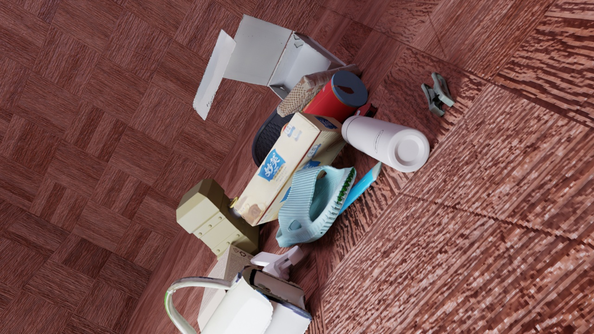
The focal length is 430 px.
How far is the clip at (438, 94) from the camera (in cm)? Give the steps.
Edges: (434, 72), (449, 106)
Physical span parallel to the image plane ≈ 4.8 cm
Span in pixels = √((449 − 434)² + (106 − 72)²) = 37 px
Depth = focal length × physical span ÷ span in pixels = 430 × 4.8 ÷ 37 = 55.8 cm
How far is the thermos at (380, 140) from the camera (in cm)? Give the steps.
Edges: (341, 128), (428, 157)
Physical span parallel to the image plane ≈ 12.9 cm
Span in pixels = √((428 − 341)² + (157 − 128)²) = 92 px
Depth = focal length × physical span ÷ span in pixels = 430 × 12.9 ÷ 92 = 60.3 cm
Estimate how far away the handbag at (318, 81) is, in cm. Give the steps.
Edges: (277, 112), (356, 64)
Physical span parallel to the image plane ≈ 20.4 cm
Span in pixels = √((356 − 277)² + (112 − 64)²) = 92 px
Depth = focal length × physical span ÷ span in pixels = 430 × 20.4 ÷ 92 = 95.3 cm
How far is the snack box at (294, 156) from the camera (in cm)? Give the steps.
Edges: (333, 118), (240, 216)
Physical span parallel to the image plane ≈ 24.1 cm
Span in pixels = √((333 − 240)² + (216 − 118)²) = 135 px
Depth = focal length × physical span ÷ span in pixels = 430 × 24.1 ÷ 135 = 76.8 cm
